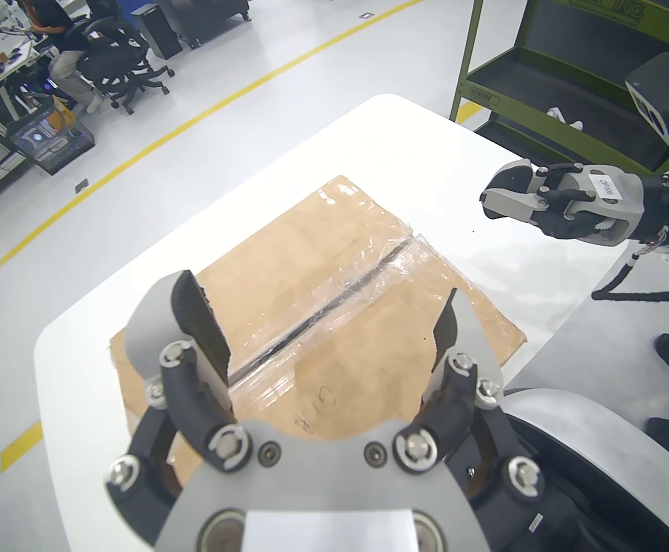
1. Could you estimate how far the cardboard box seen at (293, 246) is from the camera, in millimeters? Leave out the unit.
265
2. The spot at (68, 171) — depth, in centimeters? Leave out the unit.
196.0
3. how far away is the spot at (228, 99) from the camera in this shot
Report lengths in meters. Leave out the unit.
1.997
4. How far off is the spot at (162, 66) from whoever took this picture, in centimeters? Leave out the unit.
260.3
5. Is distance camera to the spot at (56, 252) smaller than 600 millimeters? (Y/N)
N
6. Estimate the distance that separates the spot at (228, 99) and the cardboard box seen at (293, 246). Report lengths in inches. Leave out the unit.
94.0
